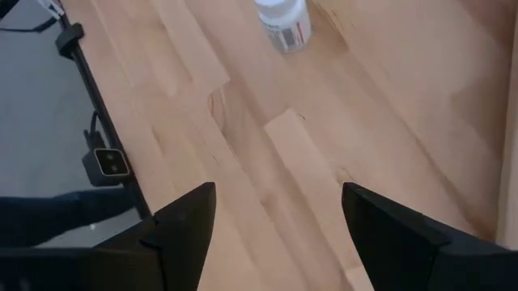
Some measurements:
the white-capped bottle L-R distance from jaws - Right 15 mm
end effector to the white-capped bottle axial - 184 mm
